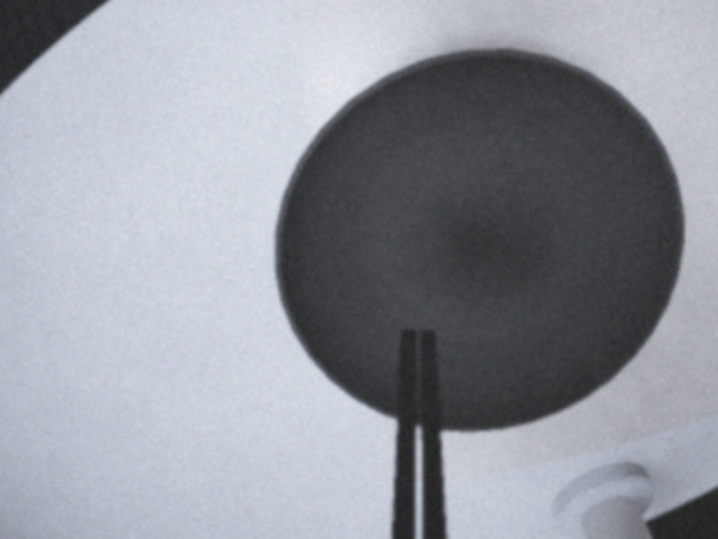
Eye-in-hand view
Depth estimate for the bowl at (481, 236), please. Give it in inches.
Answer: 9.3
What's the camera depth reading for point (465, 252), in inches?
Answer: 9.5
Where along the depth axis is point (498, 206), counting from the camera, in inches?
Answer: 9.0
